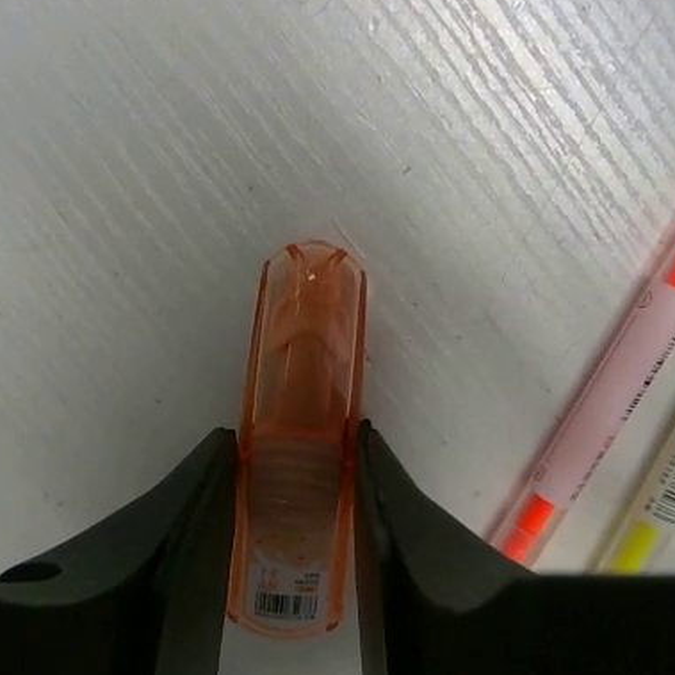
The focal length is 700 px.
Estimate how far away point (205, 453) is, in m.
0.129
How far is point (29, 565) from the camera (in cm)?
7.9
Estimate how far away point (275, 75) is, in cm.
13.1
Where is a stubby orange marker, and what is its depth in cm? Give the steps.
Location: (309, 344)
Edges: (284, 636), (313, 242)
Apparent size = √((313 - 284)² + (636 - 242)²) = 395 px
Actual size ≈ 8.0 cm
Depth = focal length × actual size / apparent size = 700 × 8.0 / 395 = 14.2 cm
